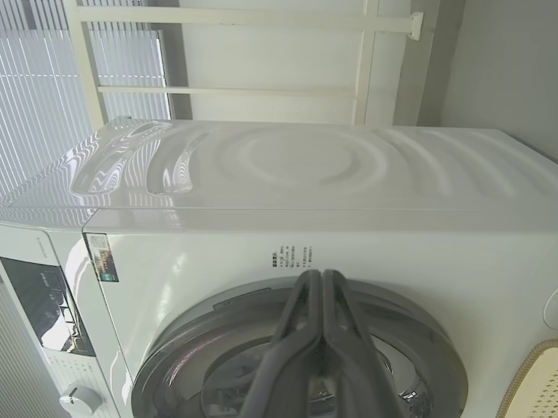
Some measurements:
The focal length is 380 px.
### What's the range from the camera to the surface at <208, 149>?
0.663 m

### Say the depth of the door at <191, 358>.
0.471 m

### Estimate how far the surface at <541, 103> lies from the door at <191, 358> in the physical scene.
0.761 m

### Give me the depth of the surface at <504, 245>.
0.423 m

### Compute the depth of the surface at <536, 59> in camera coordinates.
0.718 m

